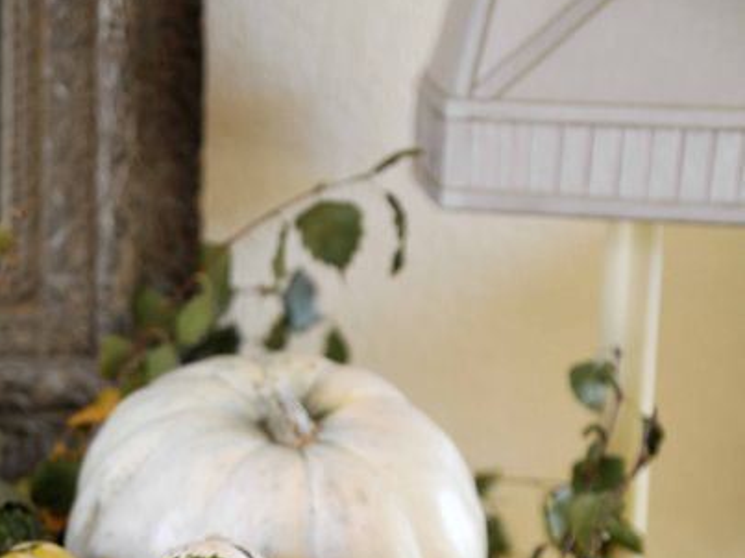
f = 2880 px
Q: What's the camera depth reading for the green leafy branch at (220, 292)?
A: The depth of the green leafy branch at (220, 292) is 1.49 meters.
